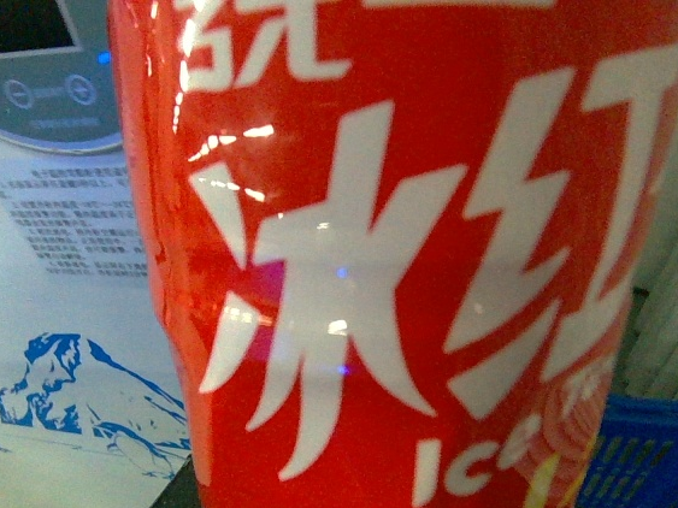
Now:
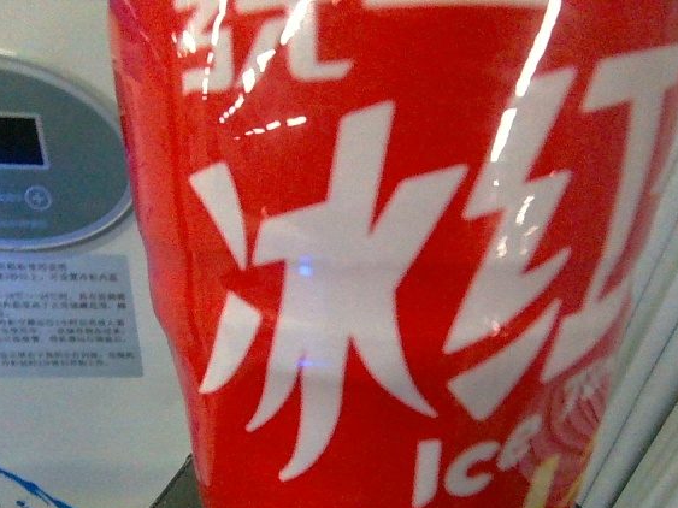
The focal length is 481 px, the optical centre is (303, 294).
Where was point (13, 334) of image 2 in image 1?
[101, 244]
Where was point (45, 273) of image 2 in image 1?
[112, 179]
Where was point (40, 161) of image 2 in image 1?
[70, 42]
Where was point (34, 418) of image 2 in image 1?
[137, 324]
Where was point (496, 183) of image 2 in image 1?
moved
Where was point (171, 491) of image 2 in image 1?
on the gripper
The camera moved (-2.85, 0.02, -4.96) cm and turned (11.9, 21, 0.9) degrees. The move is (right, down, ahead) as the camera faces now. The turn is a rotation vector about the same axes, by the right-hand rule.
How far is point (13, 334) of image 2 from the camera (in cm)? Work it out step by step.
Same point in image 1: (101, 244)
Lens distortion: small
With the camera's turn undone = (101, 244) rotated by (-11.9, -21, -0.9) degrees = (-159, 351)
Disparity in x = -159 − 13 = -172 px
Pixels from centre = -159 − 303 = -462 px
Depth = (focal length × move right − pixels from centre × move ahead) / disparity = (481 × (-2.85) − (-462) × (-4.96)) / (-172) = (-1370.85 − 2291.52) / (-172) = -3662.37 / (-172) = 21.3 cm
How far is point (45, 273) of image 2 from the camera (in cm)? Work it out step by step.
Same point in image 1: (112, 179)
Lens distortion: small
With the camera's turn undone = (112, 179) rotated by (-11.9, -21, -0.9) degrees = (-131, 271)
Disparity in x = -131 − 45 = -176 px
Pixels from centre = -131 − 303 = -434 px
Depth = (focal length × move right − pixels from centre × move ahead) / disparity = (481 × (-2.85) − (-434) × (-4.96)) / (-176) = (-1370.85 − 2152.64) / (-176) = -3523.49 / (-176) = 20.0 cm
